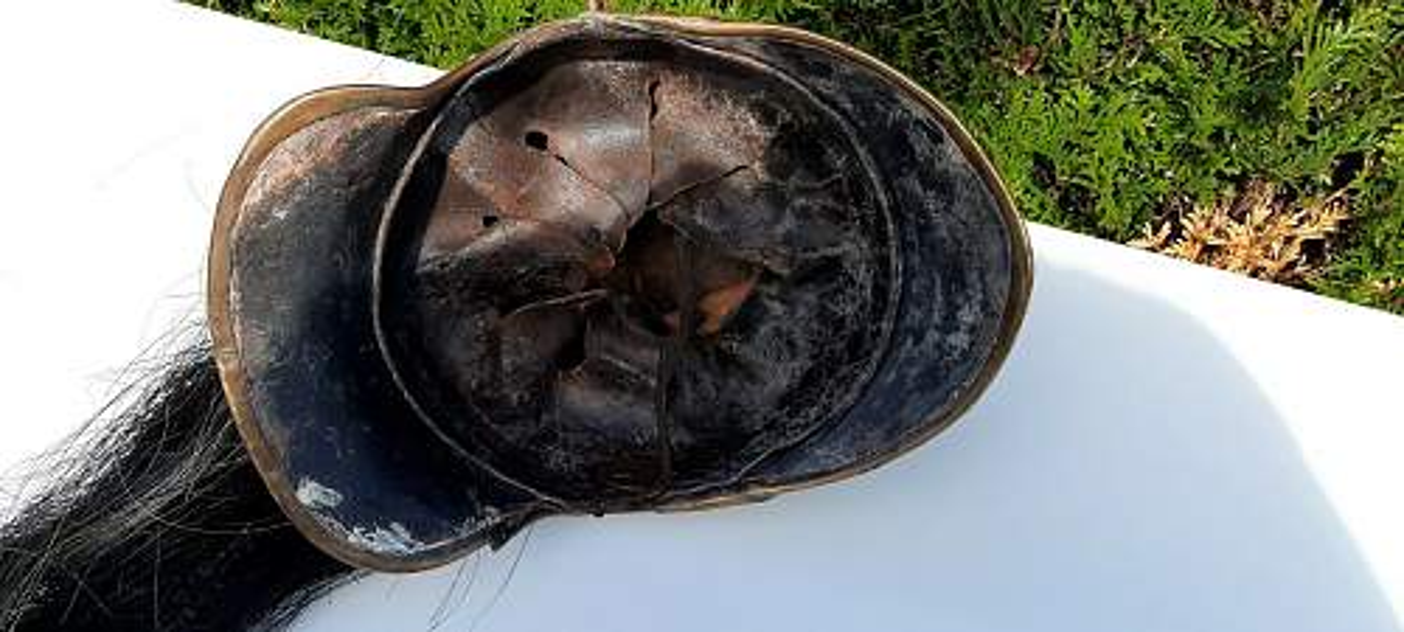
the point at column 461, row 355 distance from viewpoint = 45 inches
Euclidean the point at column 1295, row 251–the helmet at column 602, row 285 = 14 inches
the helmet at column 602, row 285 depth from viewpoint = 46 inches
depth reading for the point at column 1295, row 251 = 52 inches
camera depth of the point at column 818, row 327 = 45 inches
